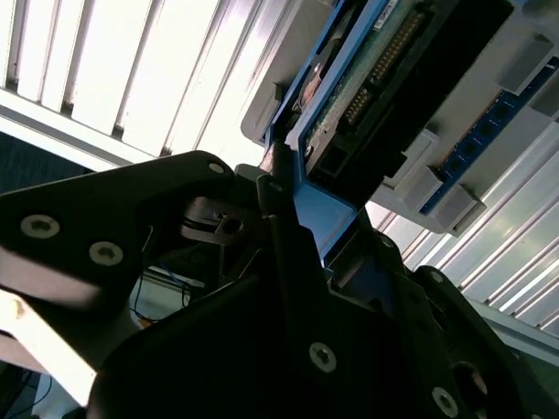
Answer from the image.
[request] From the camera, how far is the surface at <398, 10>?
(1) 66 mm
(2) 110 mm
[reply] 2
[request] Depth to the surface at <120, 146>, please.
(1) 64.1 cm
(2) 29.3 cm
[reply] 2
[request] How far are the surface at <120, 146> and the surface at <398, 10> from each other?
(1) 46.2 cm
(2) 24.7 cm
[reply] 2
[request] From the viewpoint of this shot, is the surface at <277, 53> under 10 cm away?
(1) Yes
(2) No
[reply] 2
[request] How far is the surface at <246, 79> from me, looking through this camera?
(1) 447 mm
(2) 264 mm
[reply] 2
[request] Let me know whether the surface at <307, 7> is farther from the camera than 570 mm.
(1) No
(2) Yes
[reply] 1
